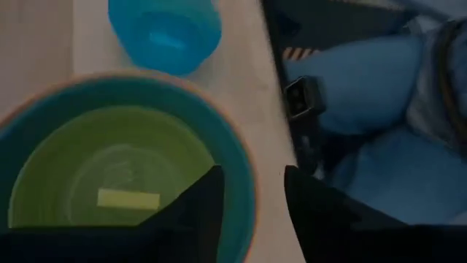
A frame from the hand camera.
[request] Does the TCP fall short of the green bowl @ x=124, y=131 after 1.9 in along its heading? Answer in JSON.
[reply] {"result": true}
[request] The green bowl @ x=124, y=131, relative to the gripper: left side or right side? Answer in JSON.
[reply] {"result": "left"}
